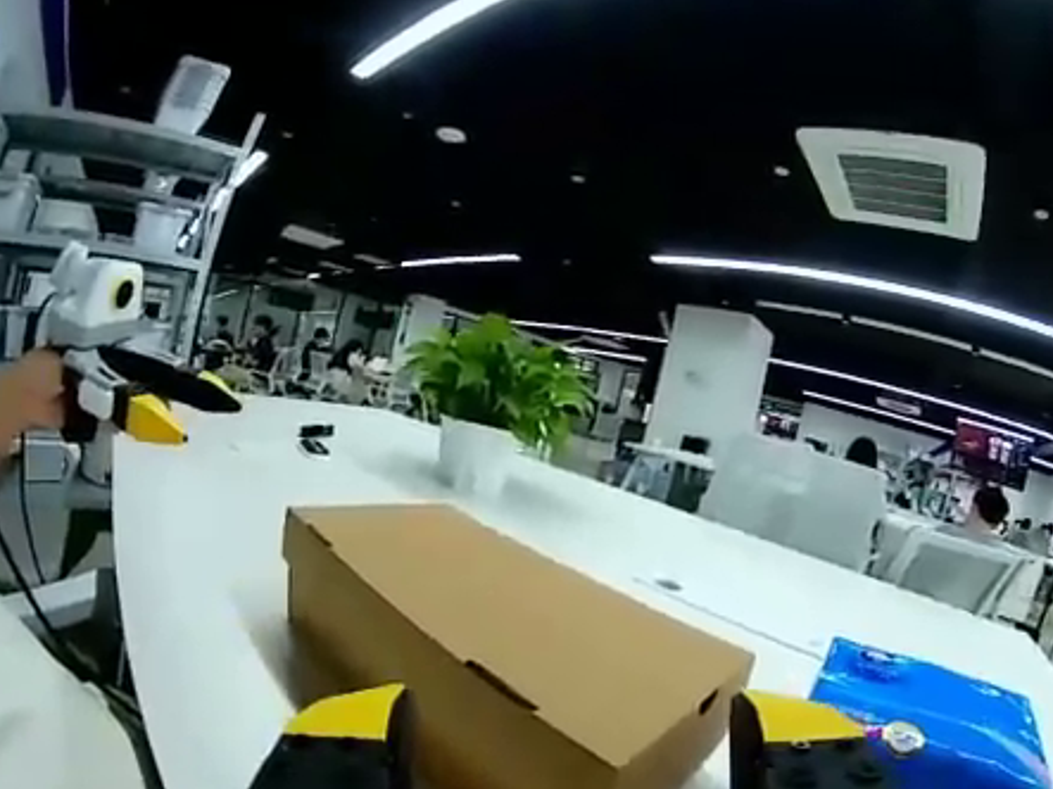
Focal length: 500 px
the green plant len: 37 cm
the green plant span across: 18 cm
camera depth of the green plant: 86 cm
